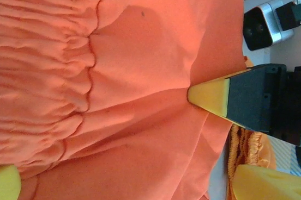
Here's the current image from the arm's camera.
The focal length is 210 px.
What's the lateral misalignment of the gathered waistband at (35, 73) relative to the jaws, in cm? left: 3.7 cm
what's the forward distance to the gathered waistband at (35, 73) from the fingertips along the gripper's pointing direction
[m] roughly 0.014 m
